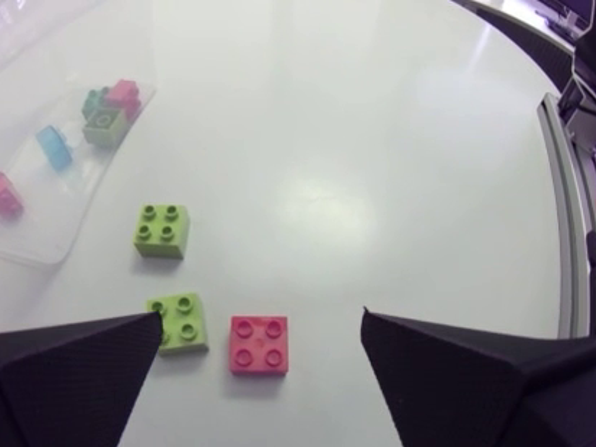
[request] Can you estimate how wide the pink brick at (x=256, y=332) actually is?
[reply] 3.1 centimeters
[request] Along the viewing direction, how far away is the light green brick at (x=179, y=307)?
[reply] 17.9 centimeters
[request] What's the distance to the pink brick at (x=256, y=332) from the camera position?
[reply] 17.5 centimeters
